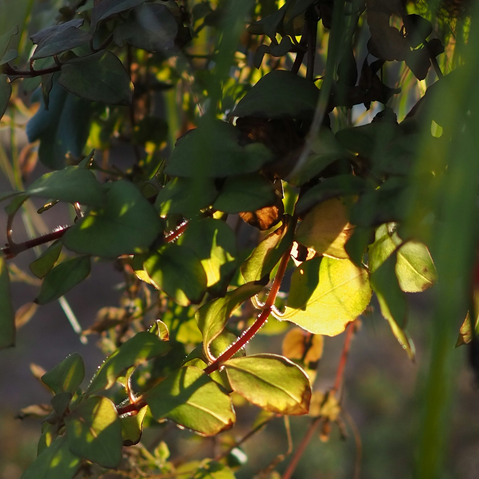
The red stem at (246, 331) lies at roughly thirty-four centimetres from the camera.
